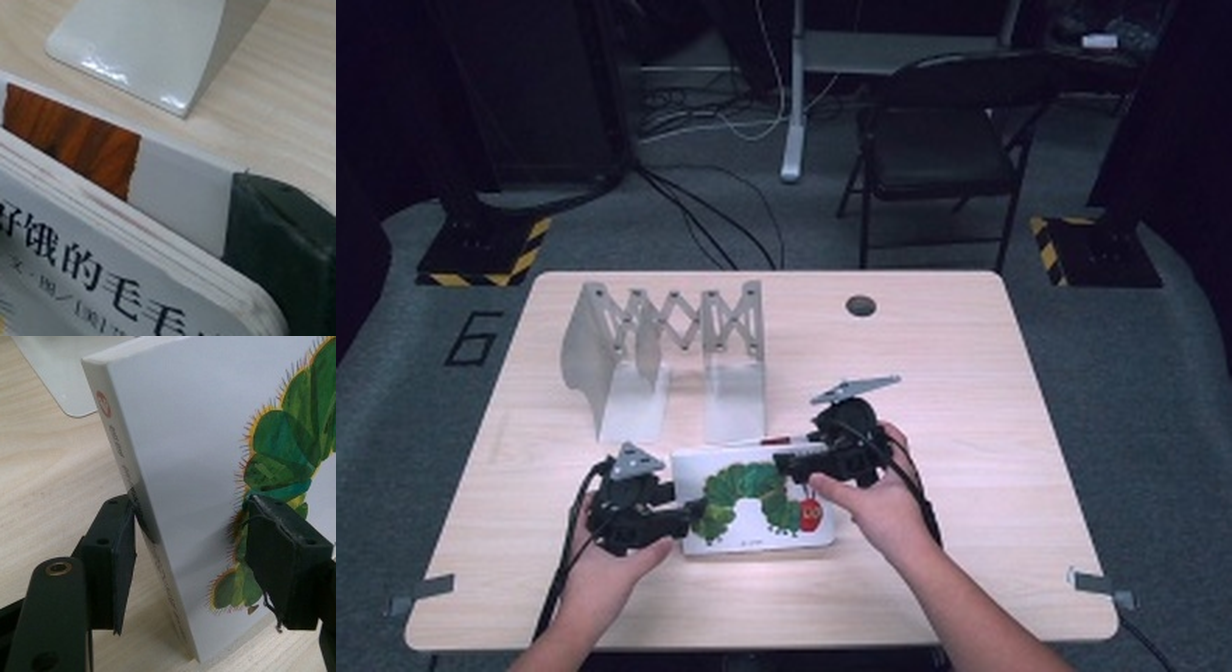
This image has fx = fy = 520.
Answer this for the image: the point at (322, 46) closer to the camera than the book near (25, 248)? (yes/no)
no
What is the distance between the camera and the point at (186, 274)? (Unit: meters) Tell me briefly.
Around 0.08 m.
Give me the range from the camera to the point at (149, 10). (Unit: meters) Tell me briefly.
Approximately 0.26 m.
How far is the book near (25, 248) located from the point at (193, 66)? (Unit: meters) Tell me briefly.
It comes to 0.17 m.
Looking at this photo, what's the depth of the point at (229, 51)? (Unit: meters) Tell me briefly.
The camera is 0.24 m from the point at (229, 51).
